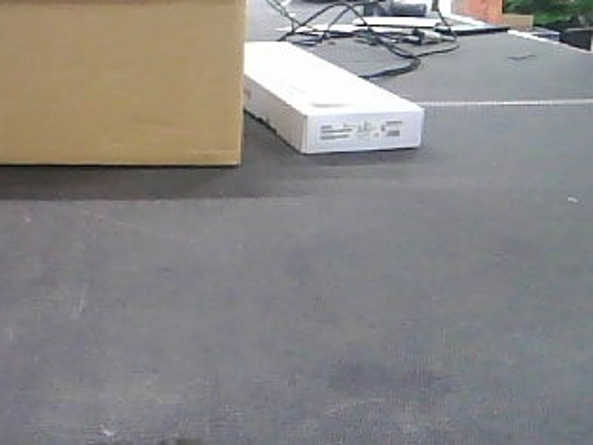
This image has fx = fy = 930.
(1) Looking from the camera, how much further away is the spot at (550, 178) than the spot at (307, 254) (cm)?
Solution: 24.4
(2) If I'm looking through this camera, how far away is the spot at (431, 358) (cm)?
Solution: 58.4
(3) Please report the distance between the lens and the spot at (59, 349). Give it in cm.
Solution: 56.5
